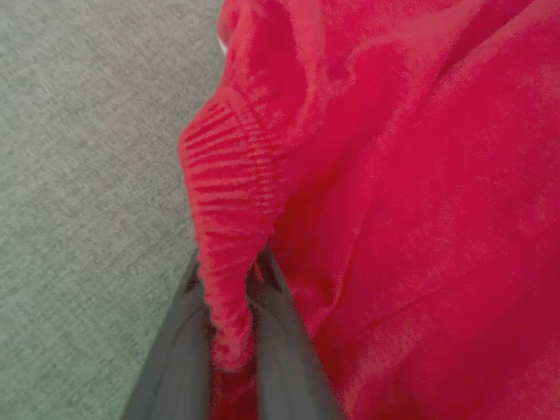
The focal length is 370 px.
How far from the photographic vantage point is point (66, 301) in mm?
95

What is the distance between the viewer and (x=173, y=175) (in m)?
0.111

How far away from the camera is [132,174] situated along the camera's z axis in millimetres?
109

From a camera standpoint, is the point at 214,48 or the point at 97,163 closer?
the point at 97,163

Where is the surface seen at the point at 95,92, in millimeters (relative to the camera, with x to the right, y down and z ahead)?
(-62, -39, 115)

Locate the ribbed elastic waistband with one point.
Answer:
(226, 167)

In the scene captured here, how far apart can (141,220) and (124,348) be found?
0.035m

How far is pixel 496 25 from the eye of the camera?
148mm

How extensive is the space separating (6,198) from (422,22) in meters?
0.156

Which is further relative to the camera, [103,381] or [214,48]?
[214,48]

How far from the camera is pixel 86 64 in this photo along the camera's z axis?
0.386ft

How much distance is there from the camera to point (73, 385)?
90mm

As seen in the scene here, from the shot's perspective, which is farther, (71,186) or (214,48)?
(214,48)

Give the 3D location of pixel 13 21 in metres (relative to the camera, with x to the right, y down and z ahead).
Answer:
(-0.096, -0.068, 0.118)

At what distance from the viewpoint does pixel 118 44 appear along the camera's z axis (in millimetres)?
123

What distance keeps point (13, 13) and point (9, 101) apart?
4.0cm

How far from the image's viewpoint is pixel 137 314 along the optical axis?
0.322 feet

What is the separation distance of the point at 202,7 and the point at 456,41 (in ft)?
0.310
